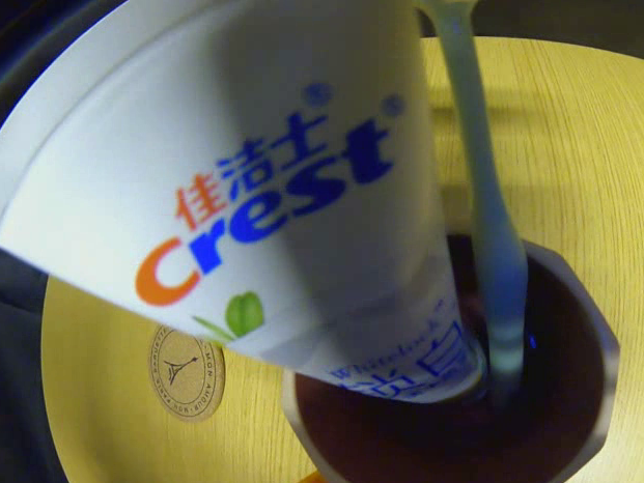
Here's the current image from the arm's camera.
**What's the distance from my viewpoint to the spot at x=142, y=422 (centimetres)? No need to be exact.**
23 cm

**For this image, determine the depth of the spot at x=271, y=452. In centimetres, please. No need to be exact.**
16 cm

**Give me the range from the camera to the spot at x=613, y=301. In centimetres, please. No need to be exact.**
11 cm

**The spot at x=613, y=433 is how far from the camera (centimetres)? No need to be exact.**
8 cm

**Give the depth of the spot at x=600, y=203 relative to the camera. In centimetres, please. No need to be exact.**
13 cm

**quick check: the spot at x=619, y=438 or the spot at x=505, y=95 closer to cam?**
the spot at x=619, y=438

